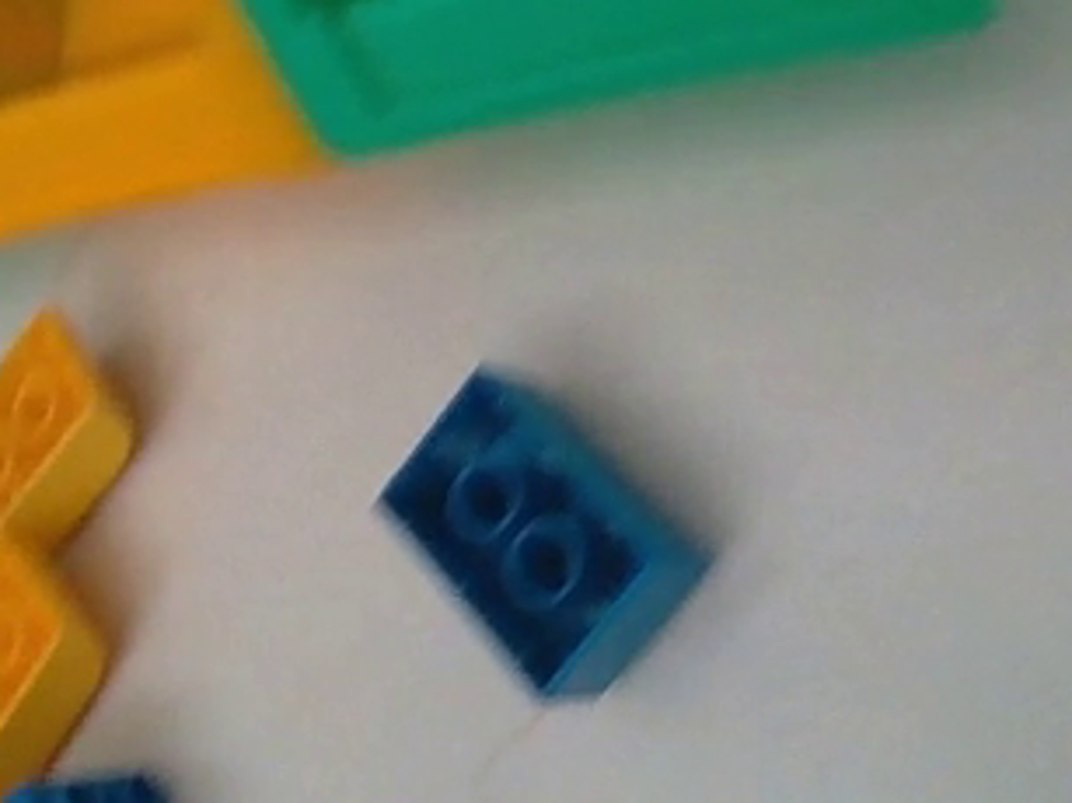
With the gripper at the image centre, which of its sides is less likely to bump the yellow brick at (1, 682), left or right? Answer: right
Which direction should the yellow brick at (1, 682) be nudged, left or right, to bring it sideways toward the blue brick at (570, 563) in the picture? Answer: right
